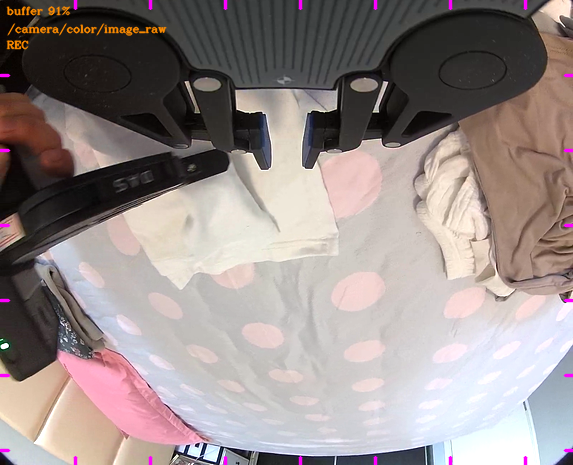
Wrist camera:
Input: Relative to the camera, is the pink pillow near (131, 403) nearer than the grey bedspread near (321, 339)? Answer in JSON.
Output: {"answer": false}
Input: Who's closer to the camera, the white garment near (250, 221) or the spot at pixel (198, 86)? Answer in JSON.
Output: {"answer": "spot at pixel (198, 86)"}
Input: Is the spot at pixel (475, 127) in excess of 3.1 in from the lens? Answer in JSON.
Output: {"answer": true}
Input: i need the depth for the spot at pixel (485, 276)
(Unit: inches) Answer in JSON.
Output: {"answer_in": 9.7}
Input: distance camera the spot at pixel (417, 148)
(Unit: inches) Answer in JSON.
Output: {"answer_in": 9.3}
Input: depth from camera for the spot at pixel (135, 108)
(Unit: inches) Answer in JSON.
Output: {"answer_in": 2.5}
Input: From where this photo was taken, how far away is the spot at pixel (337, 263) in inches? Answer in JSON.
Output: {"answer_in": 12.8}
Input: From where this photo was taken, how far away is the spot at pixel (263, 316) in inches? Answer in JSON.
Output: {"answer_in": 15.8}
